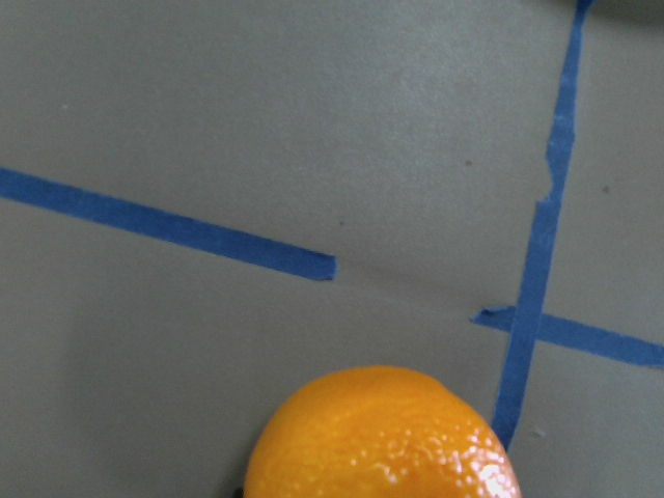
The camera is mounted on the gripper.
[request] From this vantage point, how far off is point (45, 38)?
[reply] approximately 17.2 cm
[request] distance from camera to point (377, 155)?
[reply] approximately 18.3 cm
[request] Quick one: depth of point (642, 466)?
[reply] approximately 18.3 cm
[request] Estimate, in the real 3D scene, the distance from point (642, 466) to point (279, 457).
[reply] approximately 14.2 cm
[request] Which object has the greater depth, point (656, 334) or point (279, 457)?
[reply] point (656, 334)
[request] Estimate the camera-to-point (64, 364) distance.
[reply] approximately 16.2 cm
